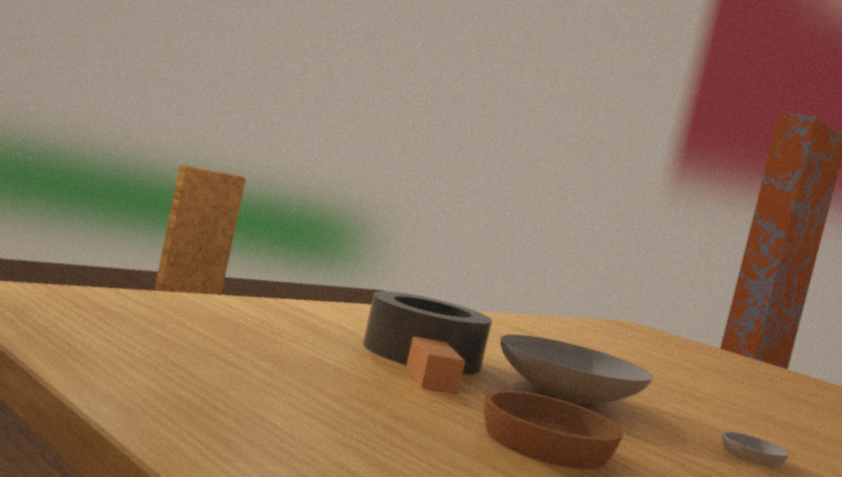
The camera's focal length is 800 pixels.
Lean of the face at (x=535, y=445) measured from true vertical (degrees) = 17
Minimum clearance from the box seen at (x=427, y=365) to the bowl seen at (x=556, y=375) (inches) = 2
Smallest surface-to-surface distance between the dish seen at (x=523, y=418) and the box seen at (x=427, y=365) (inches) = 2
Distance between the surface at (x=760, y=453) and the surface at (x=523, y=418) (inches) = 8
